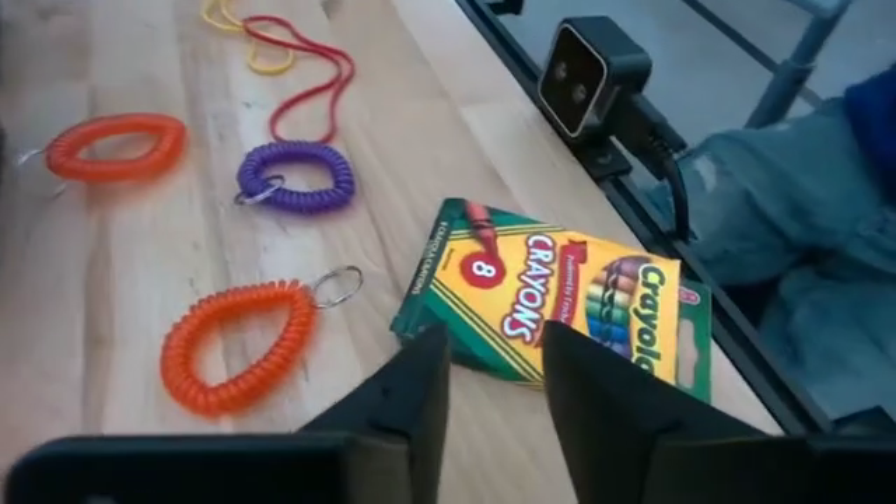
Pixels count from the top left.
1. Is the purple coil within 200 mm of the gripper's fingertips by straight-line distance? Return a boolean.
True
2. Could you work out how the crayon box at (514, 272) must move to reach the red crayon at (478, 212), in terms of the camera's left/right, up/down and forward/back? [mm] Roughly is fine. Use signs: + is right and down and forward.
(-13, -26, 18)
